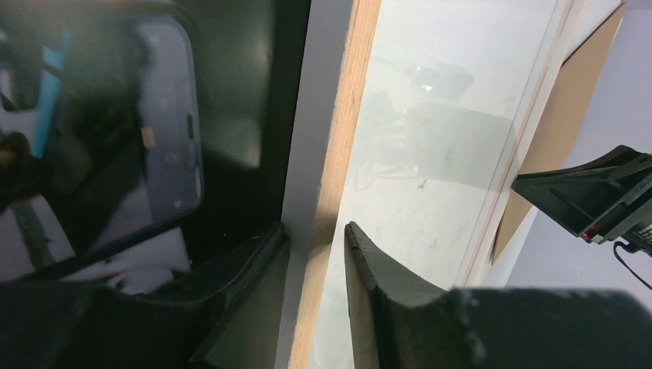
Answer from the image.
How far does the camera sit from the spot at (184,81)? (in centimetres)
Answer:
10.1 centimetres.
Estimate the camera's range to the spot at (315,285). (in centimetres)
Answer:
Estimated at 16.5 centimetres.
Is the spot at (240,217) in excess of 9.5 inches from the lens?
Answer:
No
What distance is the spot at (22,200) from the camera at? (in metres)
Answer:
I'd say 0.083 metres.
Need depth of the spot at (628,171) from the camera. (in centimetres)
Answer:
About 32.5 centimetres.
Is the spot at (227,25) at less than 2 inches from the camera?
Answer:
No
